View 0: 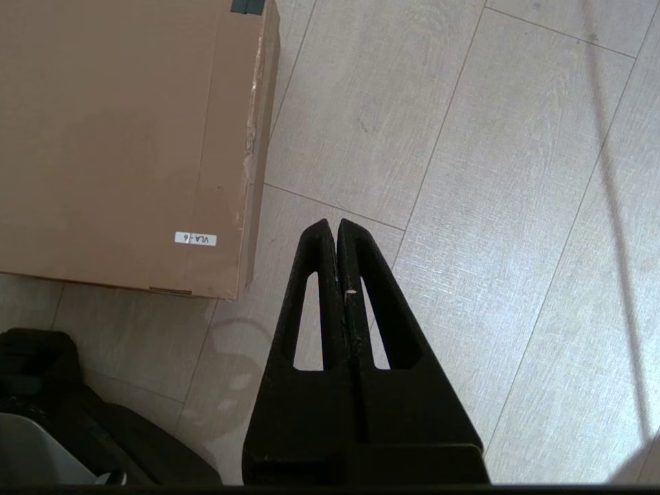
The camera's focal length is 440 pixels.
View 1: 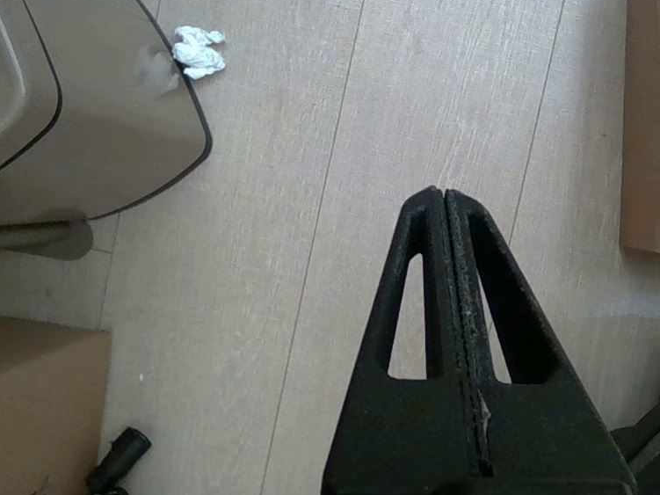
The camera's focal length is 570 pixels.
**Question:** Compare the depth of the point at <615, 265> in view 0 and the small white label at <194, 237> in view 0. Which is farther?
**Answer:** point at <615, 265> in view 0

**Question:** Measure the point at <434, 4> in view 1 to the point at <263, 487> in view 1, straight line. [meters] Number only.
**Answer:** 0.604

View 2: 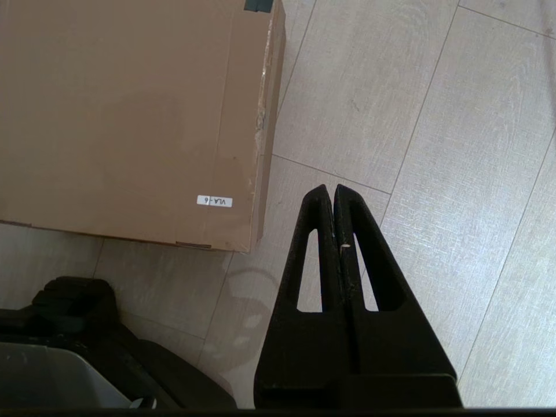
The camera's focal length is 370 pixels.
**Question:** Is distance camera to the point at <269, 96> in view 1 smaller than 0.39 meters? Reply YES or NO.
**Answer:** NO.

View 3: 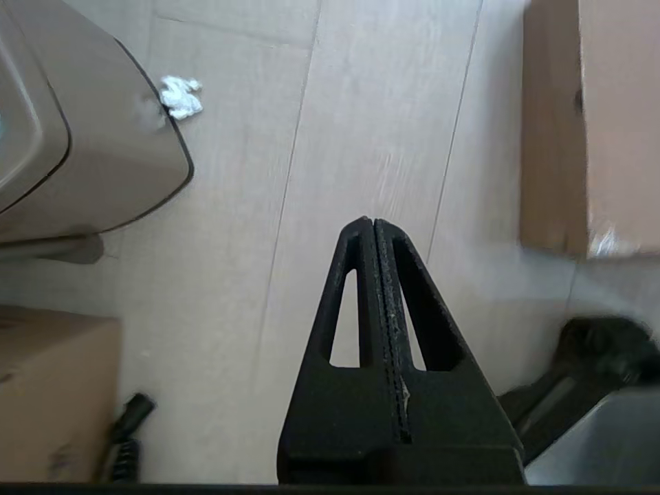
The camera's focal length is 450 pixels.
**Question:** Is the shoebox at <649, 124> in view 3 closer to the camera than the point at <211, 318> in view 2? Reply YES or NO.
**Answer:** YES.

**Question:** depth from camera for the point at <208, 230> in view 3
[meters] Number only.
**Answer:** 0.661

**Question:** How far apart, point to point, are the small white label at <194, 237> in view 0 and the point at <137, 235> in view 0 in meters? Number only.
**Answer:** 0.058

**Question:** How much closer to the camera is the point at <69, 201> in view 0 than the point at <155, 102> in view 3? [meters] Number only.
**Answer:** 0.177

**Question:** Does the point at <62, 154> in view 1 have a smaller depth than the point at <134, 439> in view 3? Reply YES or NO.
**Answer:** YES.

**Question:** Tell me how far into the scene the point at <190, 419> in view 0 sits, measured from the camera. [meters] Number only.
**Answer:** 0.633

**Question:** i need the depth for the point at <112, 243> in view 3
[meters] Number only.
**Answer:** 0.669

